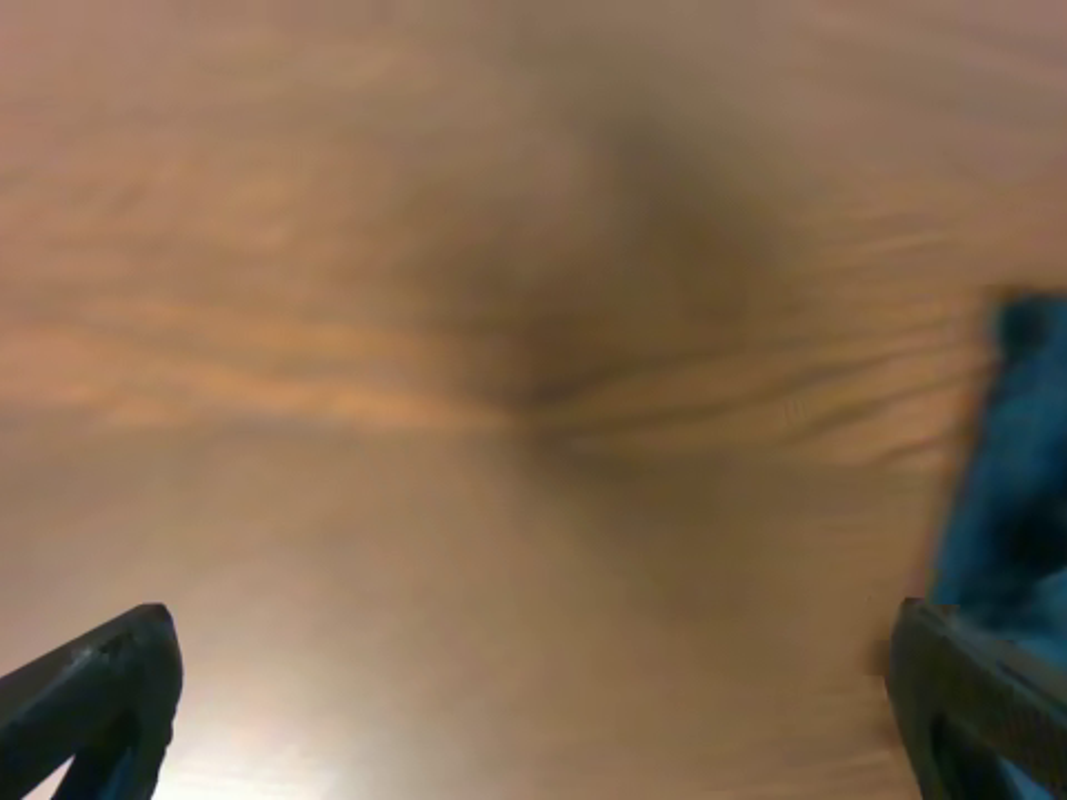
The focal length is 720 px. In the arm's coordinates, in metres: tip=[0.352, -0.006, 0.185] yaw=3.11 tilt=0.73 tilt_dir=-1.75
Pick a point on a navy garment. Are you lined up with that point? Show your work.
Navy garment: pixel (1050, 574)
Spot straight below the gripper: (460, 631)
Offset right in the image ~ 0.228 m
Offset up in the image ~ 0.023 m
Image right, in the arm's axes = (cos(yaw), sin(yaw)) = (cos(3.11), sin(3.11)) = (-1.000, 0.032)
Image up, in the arm's axes = (-sin(yaw), cos(yaw)) = (-0.032, -1.000)
Move = offset right * image right + offset up * image up = 0.228 * (-1.000, 0.032) + 0.023 * (-0.032, -1.000) = (-0.229, -0.016) m
Target = tip + move = (0.352, -0.006) + (-0.229, -0.016) = (0.123, -0.022) m
Distance to move = sqrt((-0.229)**2 + (-0.016)**2) = 0.230 m
Lined up (within 0.02 m)? 0.230 >= 0.02, so no
